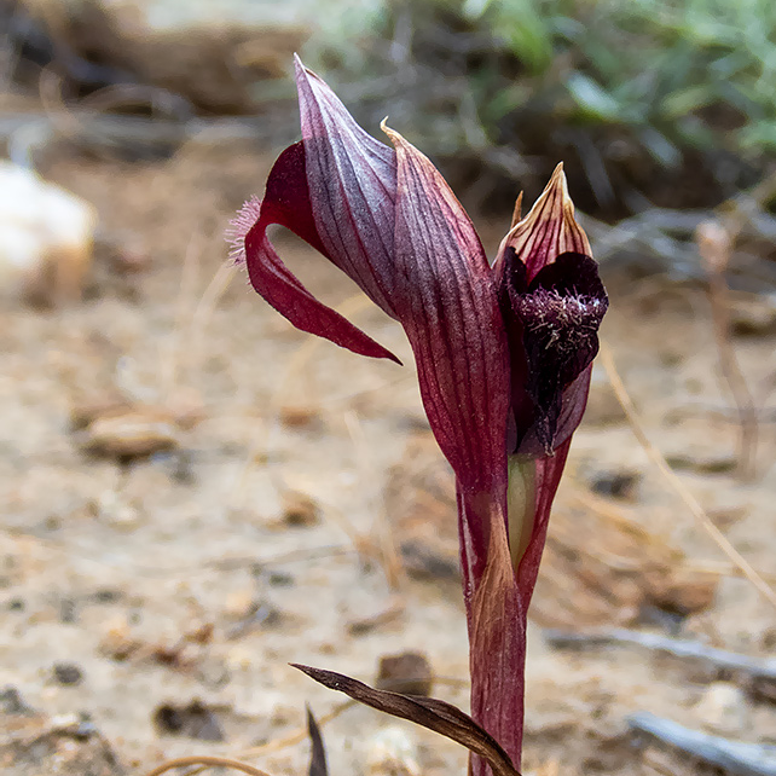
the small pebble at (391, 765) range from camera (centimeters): 28.8
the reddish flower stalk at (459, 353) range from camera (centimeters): 19.8
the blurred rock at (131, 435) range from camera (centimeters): 43.2
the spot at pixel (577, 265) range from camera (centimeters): 19.6
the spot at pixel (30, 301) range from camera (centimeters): 56.8
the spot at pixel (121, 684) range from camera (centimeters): 31.0
